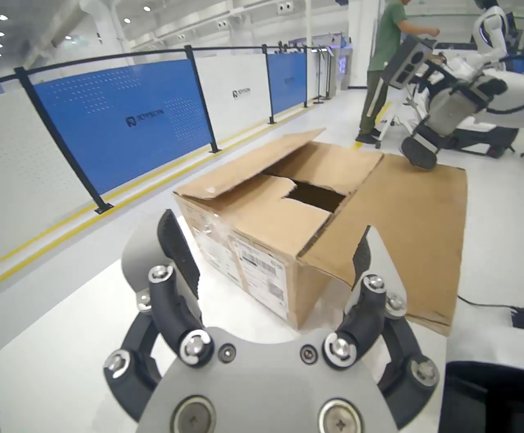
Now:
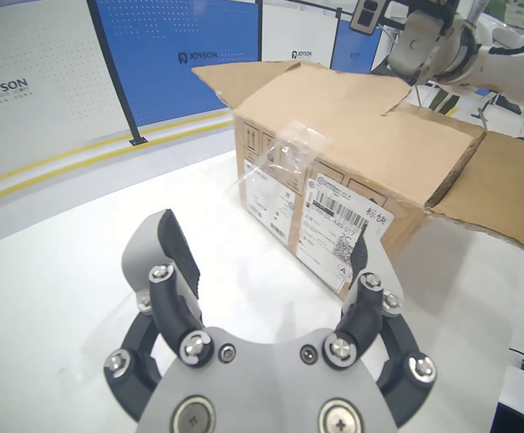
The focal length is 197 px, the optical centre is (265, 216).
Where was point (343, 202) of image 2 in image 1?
[257, 256]
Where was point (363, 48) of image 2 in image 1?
[295, 72]
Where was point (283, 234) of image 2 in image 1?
[237, 280]
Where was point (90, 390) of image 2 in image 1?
out of view
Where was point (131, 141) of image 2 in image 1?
[96, 210]
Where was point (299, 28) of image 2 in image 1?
[232, 70]
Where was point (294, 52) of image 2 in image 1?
[234, 92]
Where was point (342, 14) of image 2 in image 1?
[268, 49]
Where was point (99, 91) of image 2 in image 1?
[55, 171]
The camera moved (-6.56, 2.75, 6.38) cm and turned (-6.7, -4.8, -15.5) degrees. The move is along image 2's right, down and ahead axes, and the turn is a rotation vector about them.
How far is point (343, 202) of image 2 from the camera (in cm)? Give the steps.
Same point in image 1: (257, 256)
Lens distortion: small
Without the rotation = (257, 256) rotated by (6.7, 4.8, 15.5) degrees = (266, 231)
Disparity in x = 266 - 343 = -77 px
Pixels from centre = 266 - 265 = 1 px
Depth = (focal length * move right - pixels from centre * move ahead) / disparity = (197 * (-6.56) - 1 * 6.38) / (-77) = (-1292.32 - 6.38) / (-77) = -1298.7 / (-77) = 16.9 cm
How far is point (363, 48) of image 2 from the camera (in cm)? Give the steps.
Same point in image 1: (295, 72)
Lens distortion: too large to triangulate
Depth ~ 302.5 cm
